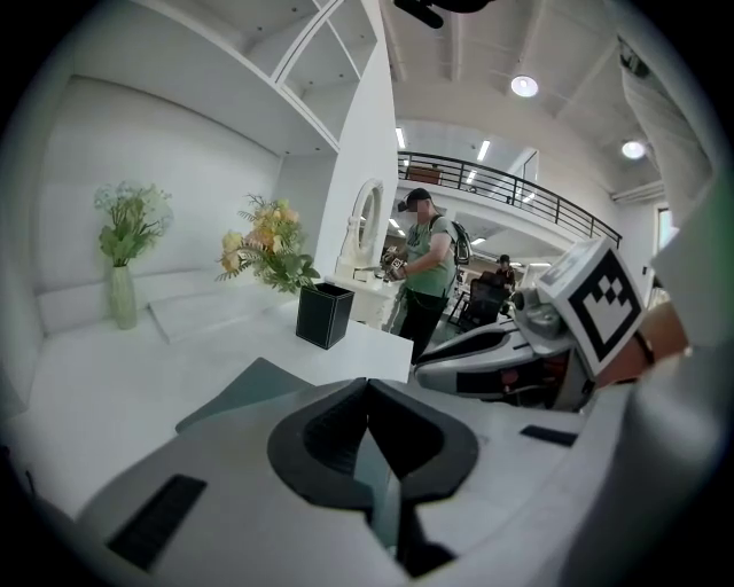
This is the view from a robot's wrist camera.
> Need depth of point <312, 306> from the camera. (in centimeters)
That's 34.6 centimeters.
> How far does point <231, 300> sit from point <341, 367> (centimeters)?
Roughly 37.2 centimeters.
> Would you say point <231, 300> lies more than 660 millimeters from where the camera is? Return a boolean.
false
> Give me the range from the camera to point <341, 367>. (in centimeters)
Estimated at 31.3 centimeters.
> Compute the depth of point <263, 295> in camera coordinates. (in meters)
Around 0.525 meters.
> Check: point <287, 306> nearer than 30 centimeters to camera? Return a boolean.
false
